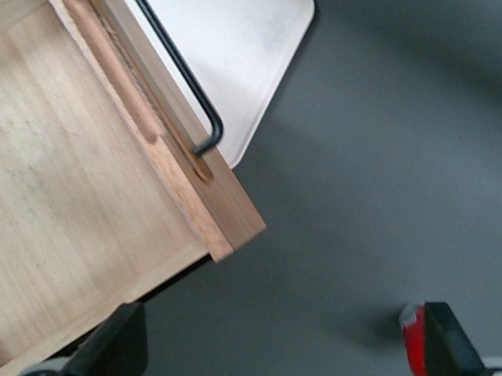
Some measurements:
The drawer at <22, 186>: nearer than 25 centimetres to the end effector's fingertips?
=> No
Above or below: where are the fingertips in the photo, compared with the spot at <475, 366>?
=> Above
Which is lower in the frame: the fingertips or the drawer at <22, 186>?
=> The fingertips
